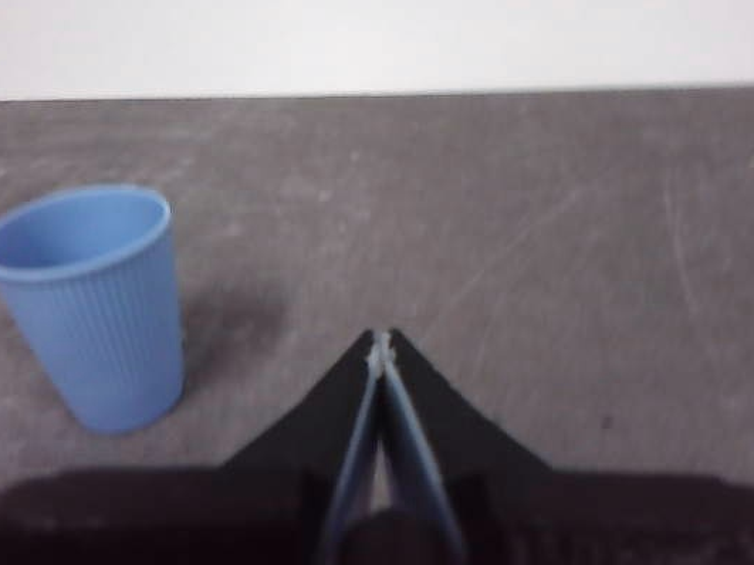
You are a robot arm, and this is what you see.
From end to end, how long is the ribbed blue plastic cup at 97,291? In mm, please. 116 millimeters
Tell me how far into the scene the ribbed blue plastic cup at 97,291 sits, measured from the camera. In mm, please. 262 millimeters
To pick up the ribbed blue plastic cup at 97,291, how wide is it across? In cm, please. 7.5 centimeters
